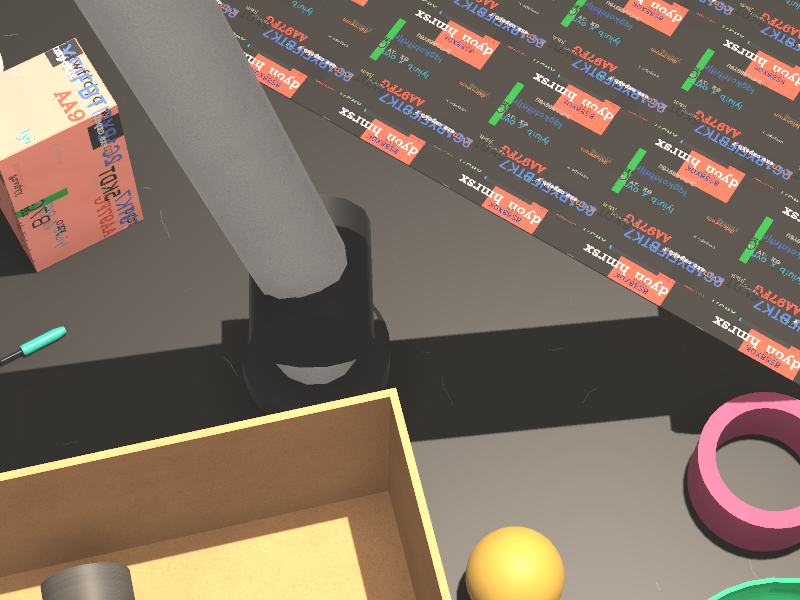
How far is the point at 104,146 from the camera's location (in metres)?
1.278

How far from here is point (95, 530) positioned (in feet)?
4.017

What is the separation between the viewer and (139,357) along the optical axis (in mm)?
1338

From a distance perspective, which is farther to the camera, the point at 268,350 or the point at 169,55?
the point at 268,350

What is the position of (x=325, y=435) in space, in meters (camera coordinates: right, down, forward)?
(-0.048, 0.087, 1.173)

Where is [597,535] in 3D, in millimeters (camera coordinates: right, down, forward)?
(138, 165, 1281)

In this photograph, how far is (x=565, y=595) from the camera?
1.262m

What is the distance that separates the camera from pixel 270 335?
3.894 ft

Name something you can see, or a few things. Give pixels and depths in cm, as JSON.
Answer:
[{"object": "ball", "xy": [515, 567], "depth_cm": 120.1}, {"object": "box", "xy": [62, 157], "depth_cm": 126.1}]

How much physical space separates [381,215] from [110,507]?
1.087ft

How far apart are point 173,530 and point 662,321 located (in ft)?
1.279

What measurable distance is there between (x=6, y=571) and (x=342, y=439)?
0.851 feet

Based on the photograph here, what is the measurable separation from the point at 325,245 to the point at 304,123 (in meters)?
0.304

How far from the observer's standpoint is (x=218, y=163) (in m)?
1.016

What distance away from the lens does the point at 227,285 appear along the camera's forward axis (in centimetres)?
136.5

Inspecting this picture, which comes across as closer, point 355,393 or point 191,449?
point 191,449

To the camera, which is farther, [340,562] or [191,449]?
[340,562]

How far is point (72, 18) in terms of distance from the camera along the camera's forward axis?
4.824 feet
